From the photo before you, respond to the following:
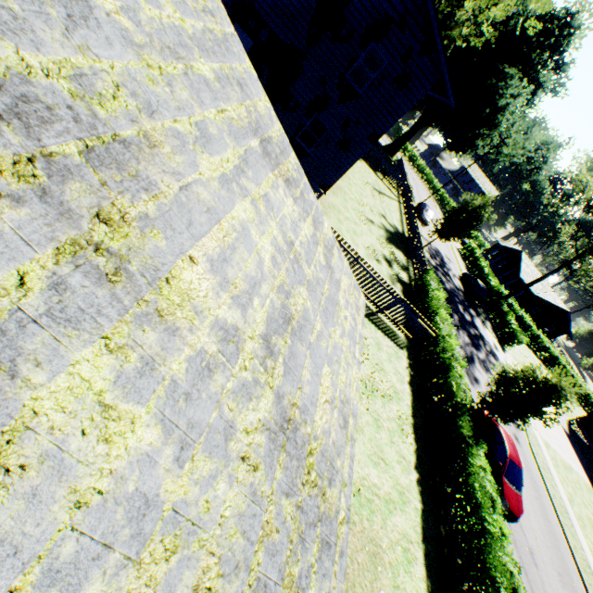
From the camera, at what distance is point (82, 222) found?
1.35m

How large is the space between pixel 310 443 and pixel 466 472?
37.8 feet

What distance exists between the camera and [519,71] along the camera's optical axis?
4200 cm

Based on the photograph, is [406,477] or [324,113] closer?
[406,477]

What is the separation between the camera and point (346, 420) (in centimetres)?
323

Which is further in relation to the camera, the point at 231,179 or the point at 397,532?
the point at 397,532

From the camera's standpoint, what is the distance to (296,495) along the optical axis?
2.14 metres

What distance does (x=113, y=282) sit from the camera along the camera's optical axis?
1400 mm

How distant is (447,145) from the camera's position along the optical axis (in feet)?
172

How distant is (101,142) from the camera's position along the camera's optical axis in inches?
60.9

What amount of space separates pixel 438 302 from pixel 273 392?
1855 centimetres

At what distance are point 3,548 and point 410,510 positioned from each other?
11.9 meters

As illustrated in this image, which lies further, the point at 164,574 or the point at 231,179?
the point at 231,179

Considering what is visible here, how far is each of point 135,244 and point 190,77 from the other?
1739 mm

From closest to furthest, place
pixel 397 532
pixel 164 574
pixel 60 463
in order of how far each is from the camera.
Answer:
pixel 60 463 < pixel 164 574 < pixel 397 532

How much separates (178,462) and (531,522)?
21611 mm

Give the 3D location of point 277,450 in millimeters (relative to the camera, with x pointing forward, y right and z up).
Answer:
(2098, -134, -1091)

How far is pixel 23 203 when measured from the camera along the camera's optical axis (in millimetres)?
1171

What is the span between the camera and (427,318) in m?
18.6

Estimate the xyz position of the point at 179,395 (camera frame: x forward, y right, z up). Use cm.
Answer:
(154, -61, -51)

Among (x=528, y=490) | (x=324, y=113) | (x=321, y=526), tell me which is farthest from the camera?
(x=528, y=490)

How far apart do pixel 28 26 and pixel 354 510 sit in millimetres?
10459

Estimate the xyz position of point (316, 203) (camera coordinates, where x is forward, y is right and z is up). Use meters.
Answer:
(4.38, 0.29, 1.37)
